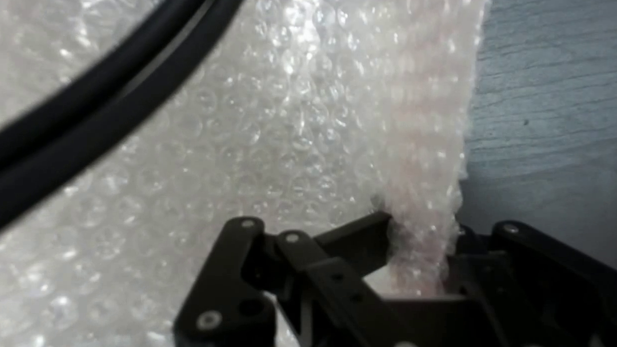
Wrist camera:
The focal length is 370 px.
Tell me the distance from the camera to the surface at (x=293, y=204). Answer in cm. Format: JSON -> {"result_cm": 18.3}
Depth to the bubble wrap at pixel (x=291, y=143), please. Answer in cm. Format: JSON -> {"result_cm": 17.9}
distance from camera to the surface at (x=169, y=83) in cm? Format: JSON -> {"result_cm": 16.1}
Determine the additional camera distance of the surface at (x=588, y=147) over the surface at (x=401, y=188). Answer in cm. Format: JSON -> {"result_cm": 2.4}
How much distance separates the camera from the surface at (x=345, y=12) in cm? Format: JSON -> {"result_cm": 17.4}
